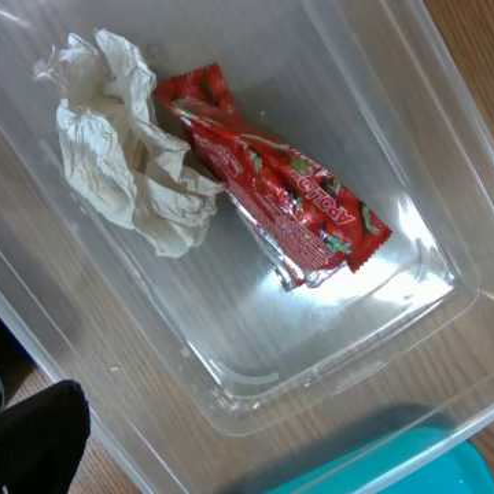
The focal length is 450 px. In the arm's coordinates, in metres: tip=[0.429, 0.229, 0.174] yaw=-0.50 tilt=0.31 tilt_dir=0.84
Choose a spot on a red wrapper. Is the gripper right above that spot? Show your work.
Red wrapper: at (320, 231)
Where the gripper would land: (281, 266)
Gap right in the picture: about 0.019 m
Gap up in the picture: about 0.022 m
Picture right, in the arm's axes = (cos(yaw), sin(yaw)) = (cos(-0.50), sin(-0.50)) = (0.878, -0.479)
Picture up, in the arm's axes = (-sin(yaw), cos(yaw)) = (0.479, 0.878)
Move = gap right * picture right + gap up * picture up = 0.019 * (0.878, -0.479) + 0.022 * (0.479, 0.878) = (0.027, 0.010) m
Target = tip + move = (0.429, 0.229) + (0.027, 0.010) = (0.456, 0.239) m
Length of the move = sqrt(0.027^2 + 0.010^2) = 0.029 m
Lined up (within 0.02 m)? 0.029 >= 0.02, so no
